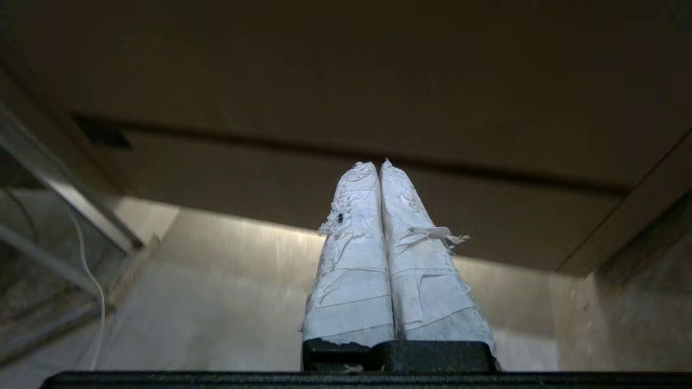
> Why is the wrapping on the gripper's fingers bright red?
The wrapping on the gripper's fingers isn't red; it is white.
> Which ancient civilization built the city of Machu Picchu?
The Inca
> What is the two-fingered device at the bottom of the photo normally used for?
Grasping and moving objects
> Report the depth value at point (413, 114).
Approximately 489 millimetres
> Tell me the distance from the camera to the spot located at (302, 178).
Approximately 669 millimetres
> Checking: how far is the spot located at (643, 303) from my camera right now?
Approximately 557 millimetres
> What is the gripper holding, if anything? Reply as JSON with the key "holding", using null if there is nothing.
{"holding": null}
